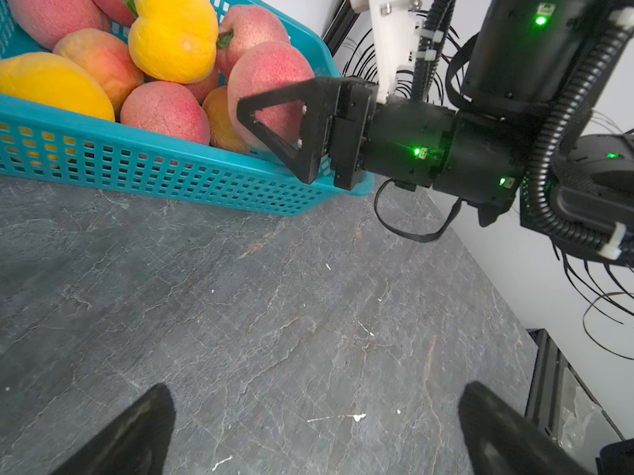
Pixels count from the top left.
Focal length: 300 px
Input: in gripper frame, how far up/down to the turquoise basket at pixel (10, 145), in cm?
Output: Up 4.2 centimeters
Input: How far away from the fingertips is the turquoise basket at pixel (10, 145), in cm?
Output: Around 24.7 centimeters
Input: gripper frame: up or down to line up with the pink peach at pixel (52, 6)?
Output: Up
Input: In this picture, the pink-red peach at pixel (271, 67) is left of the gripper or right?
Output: Left
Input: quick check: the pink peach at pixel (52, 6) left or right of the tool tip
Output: Left
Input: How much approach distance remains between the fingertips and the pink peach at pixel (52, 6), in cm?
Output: Around 24.7 centimeters
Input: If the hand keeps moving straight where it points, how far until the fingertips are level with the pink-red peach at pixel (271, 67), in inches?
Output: Around 7.7 inches
